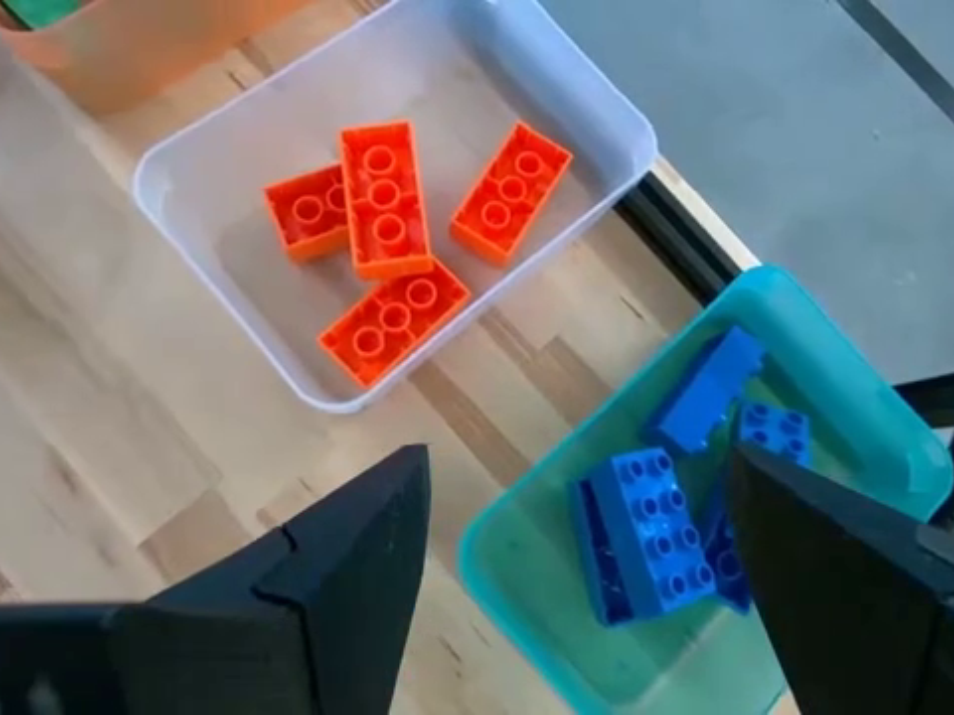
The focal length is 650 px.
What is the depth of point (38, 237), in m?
0.292
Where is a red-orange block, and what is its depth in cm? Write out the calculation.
Pixel: (499, 209)
Edges: (481, 176), (538, 212)
Apparent size = √((538 − 481)² + (212 − 176)²) = 67 px
Physical size ≈ 3.3 cm
Distance = focal length × physical size ÷ apparent size = 650 × 3.3 ÷ 67 = 32.0 cm
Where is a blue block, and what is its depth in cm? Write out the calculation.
Pixel: (690, 416)
Edges: (667, 448), (748, 334)
Apparent size = √((748 − 667)² + (448 − 334)²) = 140 px
Physical size ≈ 6.8 cm
Distance = focal length × physical size ÷ apparent size = 650 × 6.8 ÷ 140 = 31.6 cm
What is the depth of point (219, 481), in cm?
28.3
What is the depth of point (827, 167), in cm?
142.3
